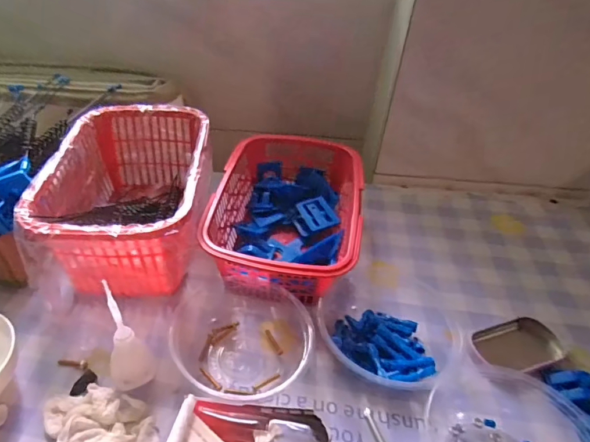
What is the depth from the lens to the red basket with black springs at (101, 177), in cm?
45.2
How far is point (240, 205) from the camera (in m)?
0.42
